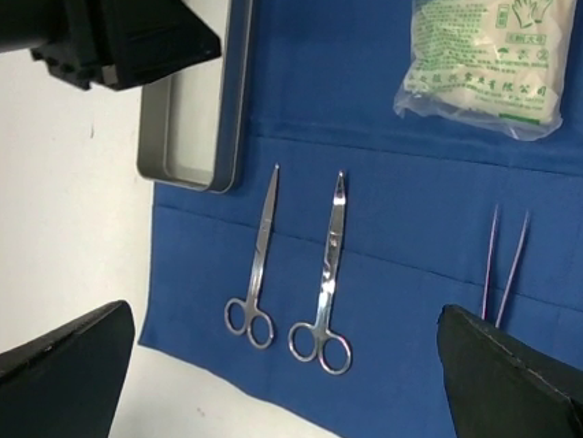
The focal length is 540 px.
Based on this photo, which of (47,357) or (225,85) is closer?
(47,357)

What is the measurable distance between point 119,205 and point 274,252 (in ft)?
0.620

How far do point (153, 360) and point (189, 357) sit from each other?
53 mm

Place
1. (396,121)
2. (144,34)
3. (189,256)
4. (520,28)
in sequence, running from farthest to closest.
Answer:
1. (189,256)
2. (396,121)
3. (144,34)
4. (520,28)

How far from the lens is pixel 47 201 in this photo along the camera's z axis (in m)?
0.586

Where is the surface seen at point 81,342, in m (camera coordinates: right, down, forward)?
(-0.046, 0.027, 0.116)

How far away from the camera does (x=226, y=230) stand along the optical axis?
1.375 feet

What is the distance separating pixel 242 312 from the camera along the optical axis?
41.4cm

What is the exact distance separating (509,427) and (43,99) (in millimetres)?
593

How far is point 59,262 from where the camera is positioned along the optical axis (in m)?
0.577

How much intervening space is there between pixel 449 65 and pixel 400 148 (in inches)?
2.43

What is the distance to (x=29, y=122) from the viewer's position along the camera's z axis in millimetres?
598

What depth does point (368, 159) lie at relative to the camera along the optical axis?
1.115ft

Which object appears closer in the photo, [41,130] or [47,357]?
[47,357]

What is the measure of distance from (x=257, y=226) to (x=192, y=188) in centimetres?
6.0

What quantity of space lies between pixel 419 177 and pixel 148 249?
0.869 feet

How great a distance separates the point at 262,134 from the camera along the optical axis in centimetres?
39.3

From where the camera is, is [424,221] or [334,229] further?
[334,229]

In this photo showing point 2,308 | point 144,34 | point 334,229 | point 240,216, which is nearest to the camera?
point 144,34

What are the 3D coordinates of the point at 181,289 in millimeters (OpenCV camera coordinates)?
(-93, 60, 455)

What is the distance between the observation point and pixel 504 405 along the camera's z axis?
0.319 feet

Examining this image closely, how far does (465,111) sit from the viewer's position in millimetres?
288

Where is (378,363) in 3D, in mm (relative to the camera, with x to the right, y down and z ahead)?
(56, 94, 343)
